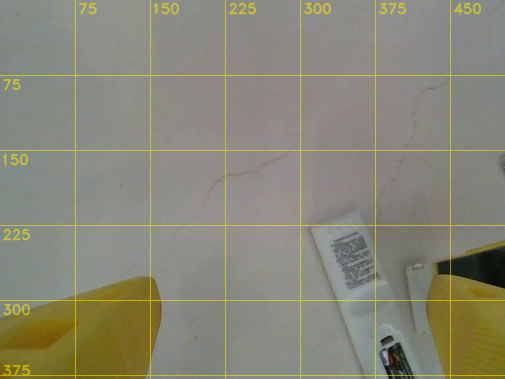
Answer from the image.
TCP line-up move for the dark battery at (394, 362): 3 inches right / 8 inches down
